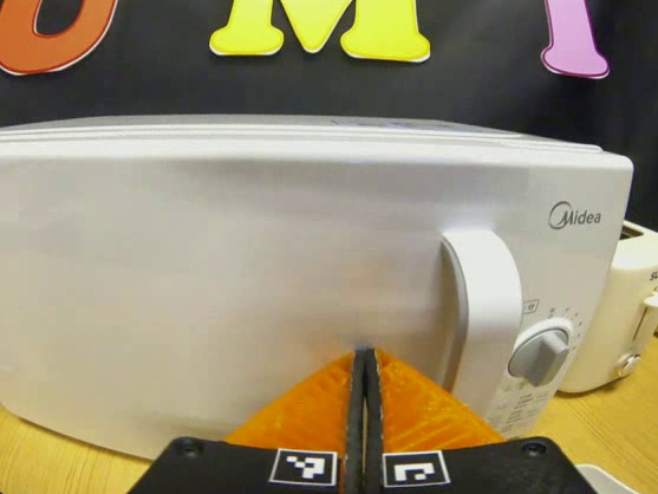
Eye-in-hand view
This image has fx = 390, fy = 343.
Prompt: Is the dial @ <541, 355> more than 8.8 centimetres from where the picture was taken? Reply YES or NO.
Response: YES

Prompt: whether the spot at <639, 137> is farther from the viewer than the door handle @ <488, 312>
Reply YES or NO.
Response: YES

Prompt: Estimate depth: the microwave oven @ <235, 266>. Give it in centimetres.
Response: about 12.1 centimetres

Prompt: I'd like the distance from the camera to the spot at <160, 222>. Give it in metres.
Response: about 0.113 metres

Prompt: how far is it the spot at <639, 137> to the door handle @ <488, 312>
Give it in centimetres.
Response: about 75.1 centimetres

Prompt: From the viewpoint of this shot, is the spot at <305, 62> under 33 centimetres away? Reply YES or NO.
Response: NO

